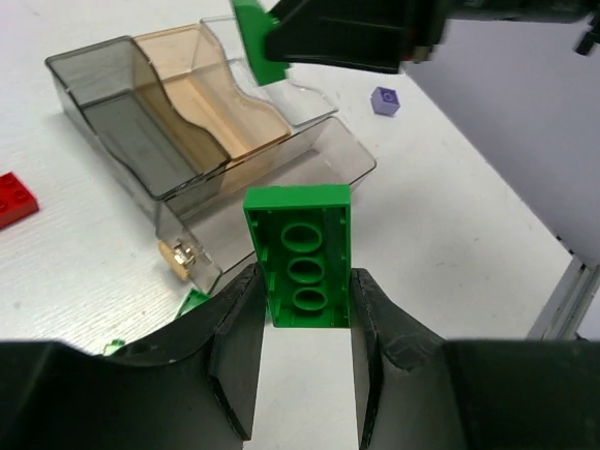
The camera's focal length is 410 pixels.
The distance from the red lego at 19,205 to the purple cube at 385,97 is 17.8in.
